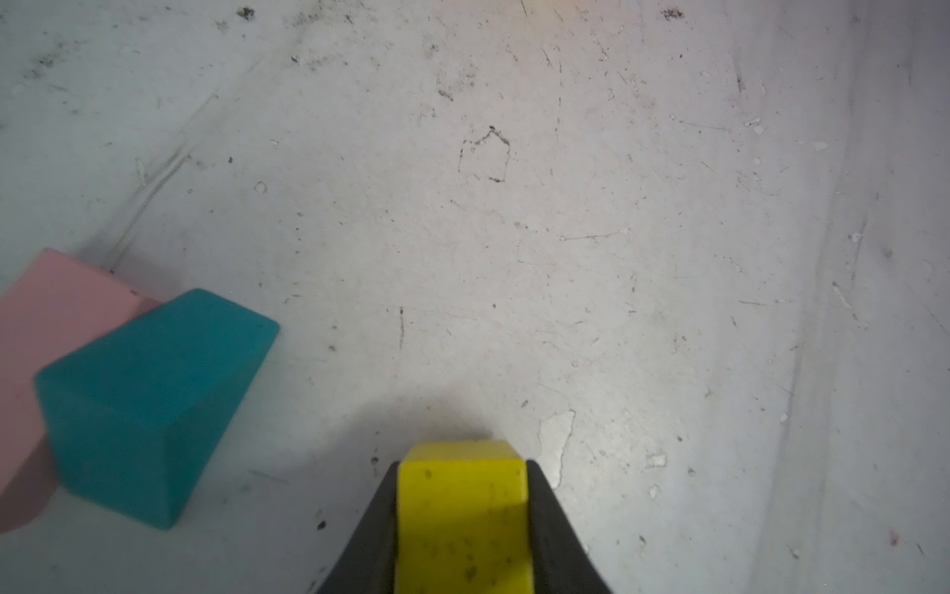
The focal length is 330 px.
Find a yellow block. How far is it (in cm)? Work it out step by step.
Position in the image: (463, 551)
Edges: (397, 517), (527, 517)
Apparent span = 527 - 397 = 130 px
True span ≈ 2.8 cm
Distance = focal length * true span / apparent span = 330 * 2.8 / 130 = 7.1 cm
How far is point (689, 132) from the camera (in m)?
0.16
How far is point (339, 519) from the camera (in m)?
0.10
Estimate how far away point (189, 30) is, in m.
0.13
